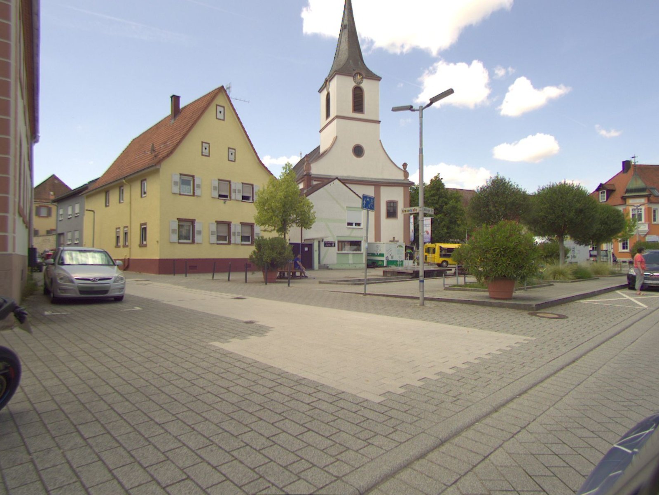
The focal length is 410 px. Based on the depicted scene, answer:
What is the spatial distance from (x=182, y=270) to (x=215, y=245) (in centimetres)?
296

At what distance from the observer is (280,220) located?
21399mm

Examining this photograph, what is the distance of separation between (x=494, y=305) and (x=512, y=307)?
43 centimetres

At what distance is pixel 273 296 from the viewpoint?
13.0m

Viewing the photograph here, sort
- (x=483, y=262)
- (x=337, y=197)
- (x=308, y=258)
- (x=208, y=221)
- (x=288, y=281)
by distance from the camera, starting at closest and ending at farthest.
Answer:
(x=483, y=262), (x=288, y=281), (x=208, y=221), (x=308, y=258), (x=337, y=197)

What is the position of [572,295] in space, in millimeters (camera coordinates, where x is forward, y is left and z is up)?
(12160, -6846, -1302)

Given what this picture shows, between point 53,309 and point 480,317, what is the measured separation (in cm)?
957

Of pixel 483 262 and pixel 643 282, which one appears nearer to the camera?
pixel 483 262

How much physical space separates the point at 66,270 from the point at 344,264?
29.6 meters

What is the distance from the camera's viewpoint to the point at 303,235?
36239 mm

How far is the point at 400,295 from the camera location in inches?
504

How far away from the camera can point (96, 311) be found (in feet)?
29.1

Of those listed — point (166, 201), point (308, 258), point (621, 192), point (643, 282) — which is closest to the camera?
point (643, 282)

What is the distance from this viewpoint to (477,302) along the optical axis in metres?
11.2

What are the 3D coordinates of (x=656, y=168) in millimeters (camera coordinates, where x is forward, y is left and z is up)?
(57564, -43068, 10057)

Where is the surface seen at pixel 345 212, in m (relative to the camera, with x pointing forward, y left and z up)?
(38.58, -1.41, 3.20)

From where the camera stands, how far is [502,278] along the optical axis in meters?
11.3

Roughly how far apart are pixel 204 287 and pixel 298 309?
25.0 ft

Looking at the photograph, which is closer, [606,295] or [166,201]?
[606,295]

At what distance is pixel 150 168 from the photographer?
2530cm

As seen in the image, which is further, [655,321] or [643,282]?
[643,282]

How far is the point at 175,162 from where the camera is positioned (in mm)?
25678

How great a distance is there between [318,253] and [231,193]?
381 inches
